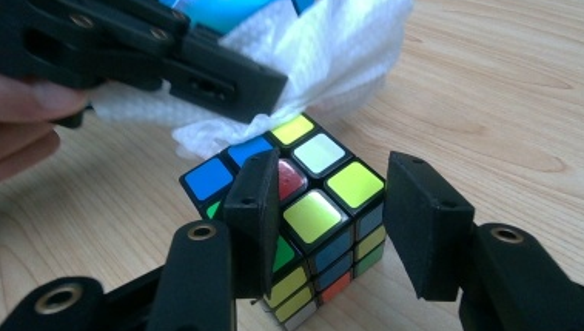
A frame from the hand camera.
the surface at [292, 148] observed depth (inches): 4.3
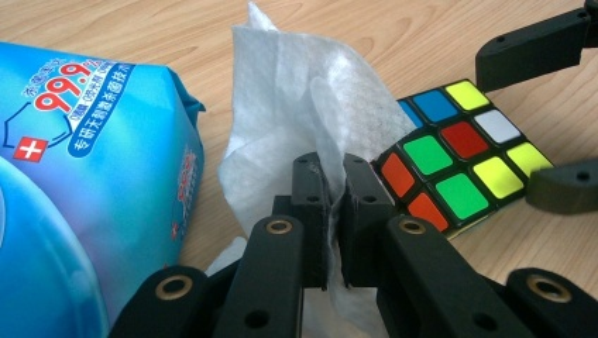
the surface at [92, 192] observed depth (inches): 3.3
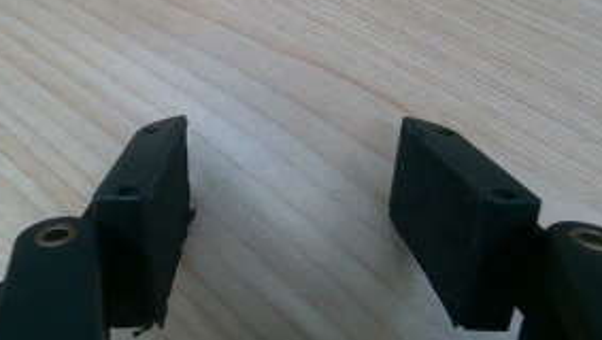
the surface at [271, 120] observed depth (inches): 4.7
